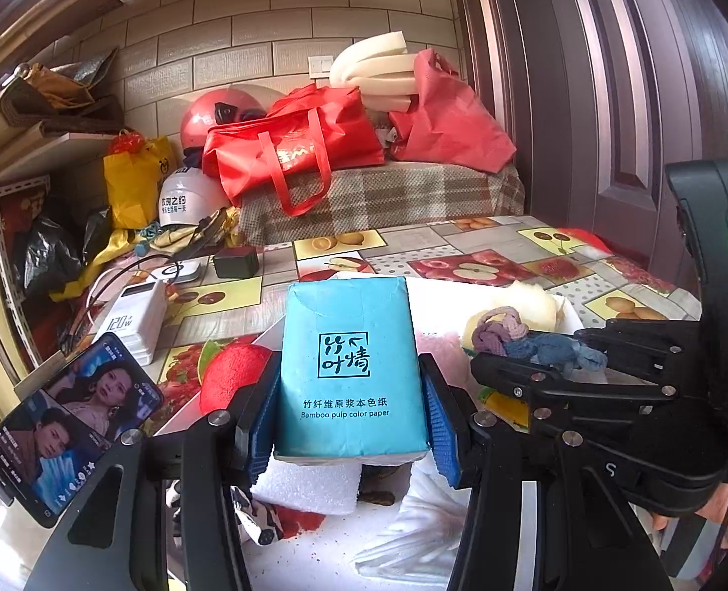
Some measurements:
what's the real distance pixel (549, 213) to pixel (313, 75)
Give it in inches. 33.8in
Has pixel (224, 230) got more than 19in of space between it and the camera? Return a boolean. true
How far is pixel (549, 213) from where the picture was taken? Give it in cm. 77.6cm
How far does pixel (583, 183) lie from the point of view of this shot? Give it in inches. 27.7in
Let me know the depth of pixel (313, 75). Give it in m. 0.804m
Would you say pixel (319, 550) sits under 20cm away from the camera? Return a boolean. true
